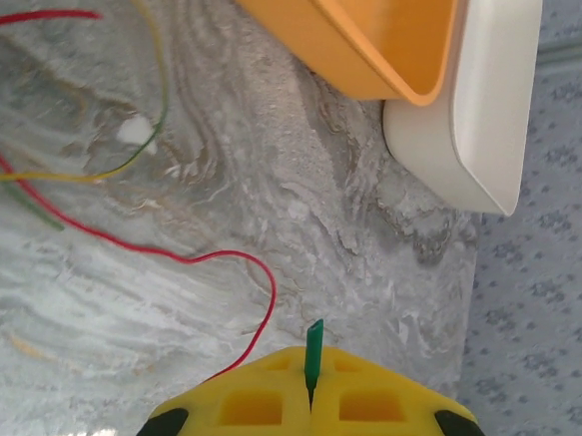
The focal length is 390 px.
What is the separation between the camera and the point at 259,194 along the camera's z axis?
27.0 cm

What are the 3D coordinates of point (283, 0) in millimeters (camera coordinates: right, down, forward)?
(-4, -119, 215)

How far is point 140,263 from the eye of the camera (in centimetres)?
21.0

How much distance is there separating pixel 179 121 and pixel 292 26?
0.090 metres

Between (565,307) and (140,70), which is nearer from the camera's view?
(140,70)

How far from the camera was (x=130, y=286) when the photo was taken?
20.7cm

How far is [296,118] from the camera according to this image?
29.4cm

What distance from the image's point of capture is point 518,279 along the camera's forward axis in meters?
0.642

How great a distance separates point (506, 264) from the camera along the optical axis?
660 millimetres

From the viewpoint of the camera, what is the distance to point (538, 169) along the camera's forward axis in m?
0.665

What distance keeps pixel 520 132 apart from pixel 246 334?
461mm

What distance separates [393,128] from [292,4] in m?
0.184

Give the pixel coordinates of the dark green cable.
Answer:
(313, 339)

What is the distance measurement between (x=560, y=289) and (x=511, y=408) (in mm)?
204

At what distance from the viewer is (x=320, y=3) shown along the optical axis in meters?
0.200

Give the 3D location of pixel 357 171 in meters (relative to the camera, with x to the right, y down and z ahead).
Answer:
(0.061, -0.043, 0.358)

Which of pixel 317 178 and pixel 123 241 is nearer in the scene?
pixel 123 241

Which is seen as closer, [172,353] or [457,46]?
[172,353]
